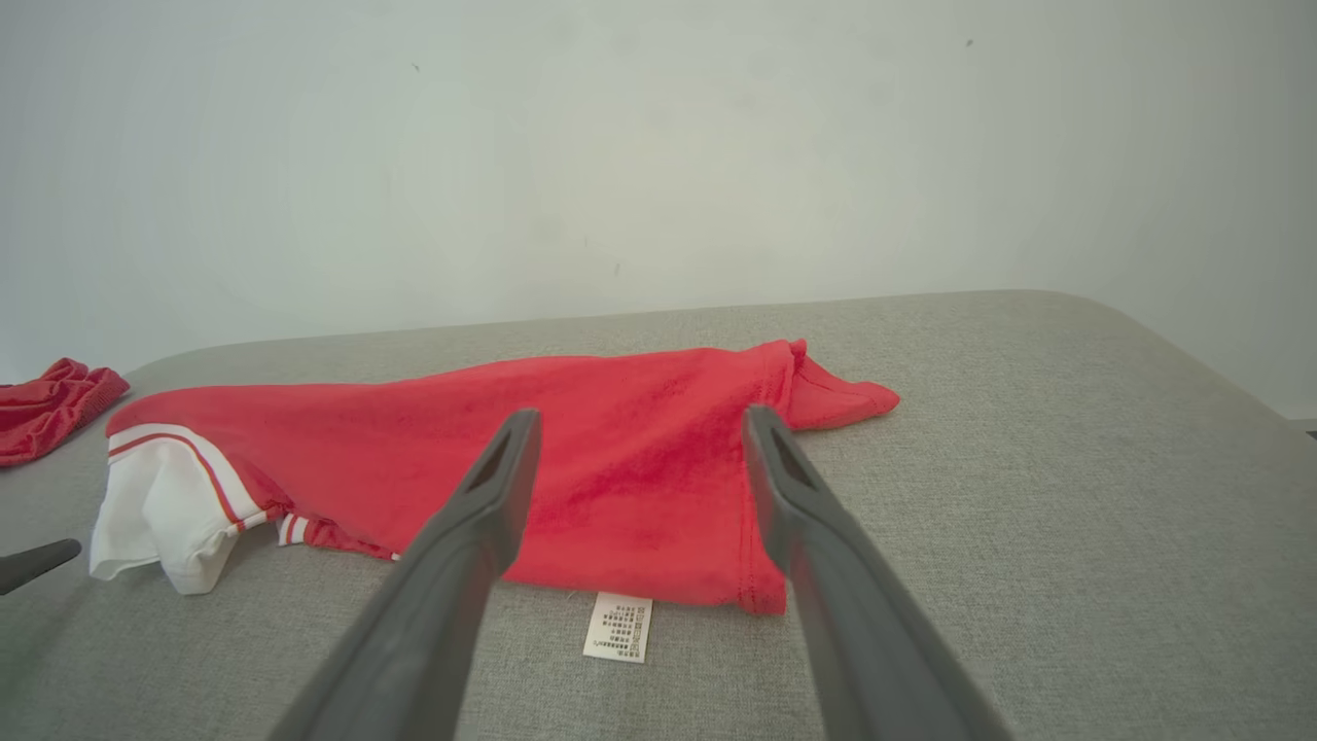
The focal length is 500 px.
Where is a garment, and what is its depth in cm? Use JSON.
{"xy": [335, 459], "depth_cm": 27.4}
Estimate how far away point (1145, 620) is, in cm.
19.2
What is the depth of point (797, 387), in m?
0.30
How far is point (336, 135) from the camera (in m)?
0.58
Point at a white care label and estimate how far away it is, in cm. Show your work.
Location: (619, 621)
Edge pixels: (613, 658), (623, 596)
Size in pixels = √((623 − 613)² + (658 − 596)²) = 63 px
True size ≈ 2.6 cm
Distance from the camera = focal length × true size / size in pixels = 500 × 2.6 / 63 = 20.6 cm
